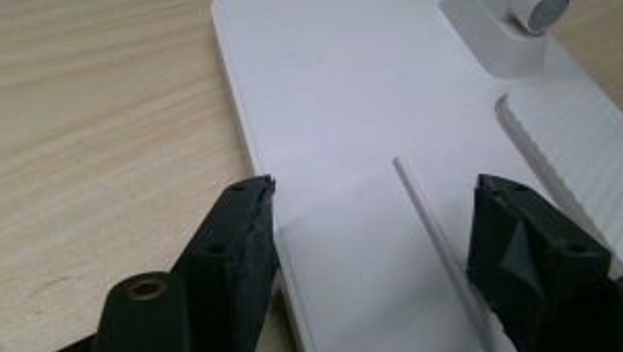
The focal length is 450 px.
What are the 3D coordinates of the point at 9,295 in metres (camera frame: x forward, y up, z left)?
(0.103, -0.027, 0.068)

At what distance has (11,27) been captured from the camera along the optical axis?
0.158 meters

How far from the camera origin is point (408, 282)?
0.091m

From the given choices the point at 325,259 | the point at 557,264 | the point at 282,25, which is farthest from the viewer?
the point at 282,25

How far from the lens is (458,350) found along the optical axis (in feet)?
0.273

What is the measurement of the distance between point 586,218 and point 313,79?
8.1 centimetres

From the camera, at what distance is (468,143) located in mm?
120

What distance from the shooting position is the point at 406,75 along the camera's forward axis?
0.137 m

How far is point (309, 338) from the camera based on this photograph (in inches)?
3.24

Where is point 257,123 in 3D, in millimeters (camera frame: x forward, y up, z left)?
(112, 13, 13)

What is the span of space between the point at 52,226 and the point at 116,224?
15 millimetres

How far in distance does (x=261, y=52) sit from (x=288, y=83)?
1.6cm

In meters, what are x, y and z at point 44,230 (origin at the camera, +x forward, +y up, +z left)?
(0.114, -0.014, 0.066)

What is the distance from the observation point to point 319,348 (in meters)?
0.082

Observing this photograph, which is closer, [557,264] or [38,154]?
[557,264]

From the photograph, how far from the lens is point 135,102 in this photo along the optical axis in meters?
0.144

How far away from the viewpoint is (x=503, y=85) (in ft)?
0.469

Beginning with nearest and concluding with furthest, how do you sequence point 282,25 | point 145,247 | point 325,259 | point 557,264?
point 557,264 < point 325,259 < point 145,247 < point 282,25

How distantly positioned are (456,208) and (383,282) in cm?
2.7

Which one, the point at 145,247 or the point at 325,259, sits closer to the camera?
the point at 325,259

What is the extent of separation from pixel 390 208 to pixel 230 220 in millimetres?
40

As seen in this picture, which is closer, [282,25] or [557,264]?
[557,264]
